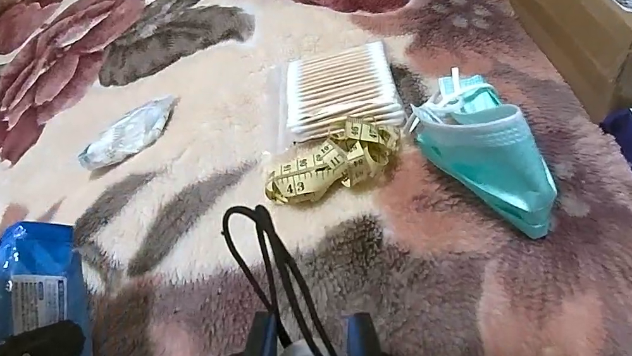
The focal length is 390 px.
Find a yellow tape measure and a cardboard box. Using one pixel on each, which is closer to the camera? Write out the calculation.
Yellow tape measure: at (357, 151), depth: about 18.8 cm
Cardboard box: at (617, 40), depth: about 15.1 cm
Compare the depths: 15.1 < 18.8
Closer: cardboard box
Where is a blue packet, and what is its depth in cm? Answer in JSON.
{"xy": [33, 266], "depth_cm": 14.9}
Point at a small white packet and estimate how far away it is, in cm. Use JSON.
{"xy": [142, 126], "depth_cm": 28.3}
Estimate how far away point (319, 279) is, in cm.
19.9
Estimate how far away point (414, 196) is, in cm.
19.9
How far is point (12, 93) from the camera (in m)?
0.595
